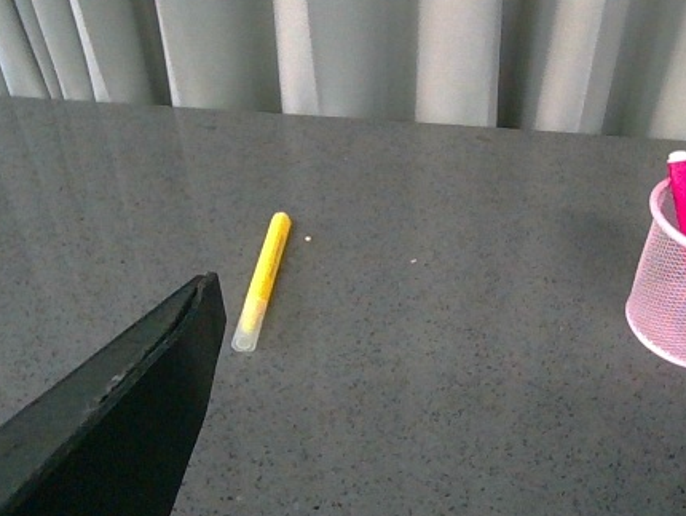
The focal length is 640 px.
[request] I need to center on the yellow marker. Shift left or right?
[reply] It's left for the yellow marker.
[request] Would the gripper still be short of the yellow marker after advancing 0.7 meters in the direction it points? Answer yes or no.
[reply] no
